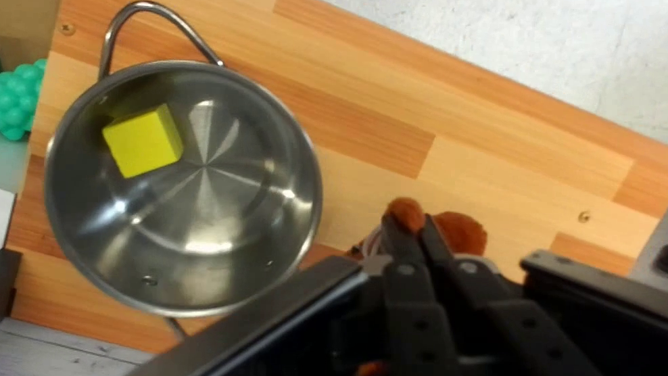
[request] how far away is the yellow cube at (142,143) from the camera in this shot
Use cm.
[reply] about 26.6 centimetres
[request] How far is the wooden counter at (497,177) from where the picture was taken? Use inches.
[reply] about 12.5 inches
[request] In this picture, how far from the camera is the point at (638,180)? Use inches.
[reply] about 13.2 inches
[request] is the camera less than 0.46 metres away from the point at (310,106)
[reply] yes
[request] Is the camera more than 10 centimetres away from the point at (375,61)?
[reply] yes
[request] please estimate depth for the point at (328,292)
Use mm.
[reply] about 108 millimetres
